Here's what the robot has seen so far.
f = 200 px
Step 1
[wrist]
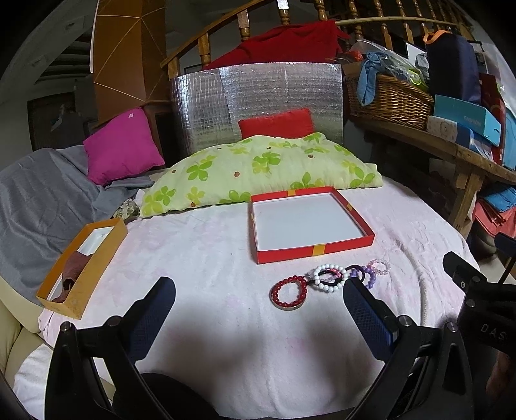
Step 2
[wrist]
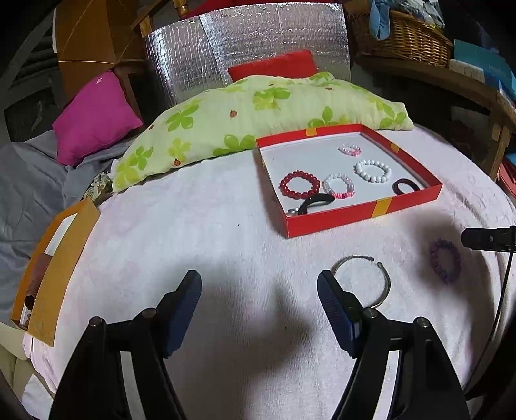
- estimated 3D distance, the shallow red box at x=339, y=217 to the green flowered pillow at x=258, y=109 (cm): 33
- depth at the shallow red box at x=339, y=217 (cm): 22
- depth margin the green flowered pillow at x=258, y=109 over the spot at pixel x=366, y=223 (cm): 19
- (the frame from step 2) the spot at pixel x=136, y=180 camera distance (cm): 43
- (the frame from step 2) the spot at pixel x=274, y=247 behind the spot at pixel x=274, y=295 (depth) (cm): 4
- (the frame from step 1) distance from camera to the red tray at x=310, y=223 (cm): 49
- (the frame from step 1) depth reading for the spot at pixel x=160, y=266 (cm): 42
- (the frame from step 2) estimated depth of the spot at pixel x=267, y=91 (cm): 44
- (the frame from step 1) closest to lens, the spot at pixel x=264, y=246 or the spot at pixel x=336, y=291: spot at pixel x=336, y=291
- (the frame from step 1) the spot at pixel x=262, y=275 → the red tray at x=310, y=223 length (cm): 20
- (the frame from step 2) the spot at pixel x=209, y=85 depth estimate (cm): 82
